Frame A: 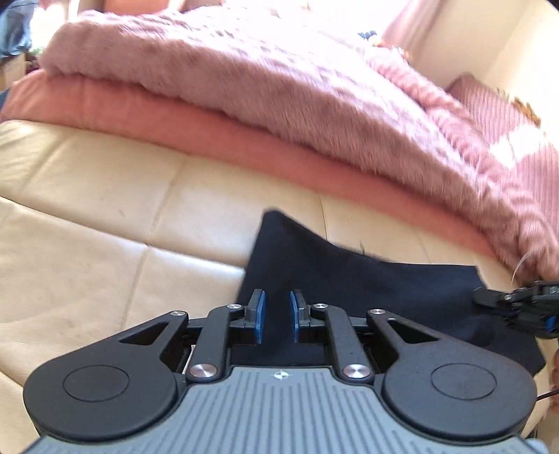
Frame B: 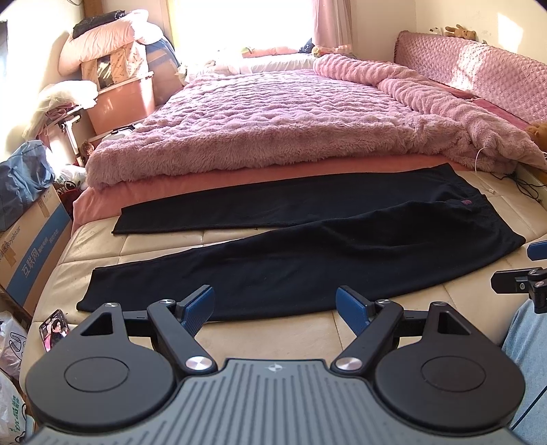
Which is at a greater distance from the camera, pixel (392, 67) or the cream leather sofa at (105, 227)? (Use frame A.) Pixel (392, 67).
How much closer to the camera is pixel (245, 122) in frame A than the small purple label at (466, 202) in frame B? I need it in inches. 3.5 in.
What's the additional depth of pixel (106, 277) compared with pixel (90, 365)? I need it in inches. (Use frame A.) Roughly 5.6 in.
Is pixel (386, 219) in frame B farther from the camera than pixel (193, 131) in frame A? Yes.
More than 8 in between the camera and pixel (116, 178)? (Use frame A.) Yes.
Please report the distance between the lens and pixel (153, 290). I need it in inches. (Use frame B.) Roughly 15.5 in.
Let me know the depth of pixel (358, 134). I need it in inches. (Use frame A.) Roughly 16.3 in.
